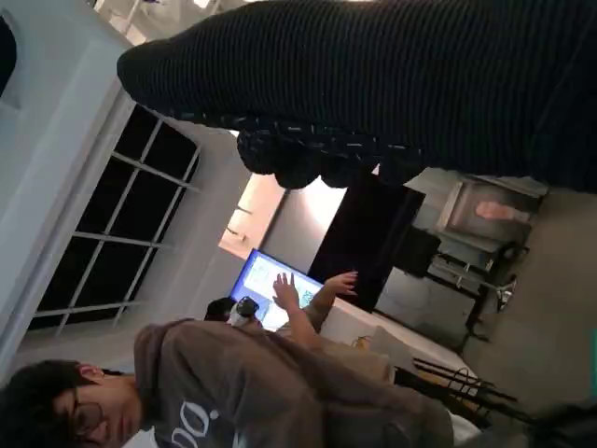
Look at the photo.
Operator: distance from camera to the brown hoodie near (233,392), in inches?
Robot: ~22.8 inches
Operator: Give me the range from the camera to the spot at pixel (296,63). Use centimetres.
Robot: ~6.9 centimetres
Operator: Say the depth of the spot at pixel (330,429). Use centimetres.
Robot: ~61.7 centimetres
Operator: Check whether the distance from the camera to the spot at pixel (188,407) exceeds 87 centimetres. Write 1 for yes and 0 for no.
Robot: 0
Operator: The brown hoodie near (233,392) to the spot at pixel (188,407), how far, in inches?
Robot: ~4.3 inches
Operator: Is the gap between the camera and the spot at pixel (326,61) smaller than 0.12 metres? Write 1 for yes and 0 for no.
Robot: 1
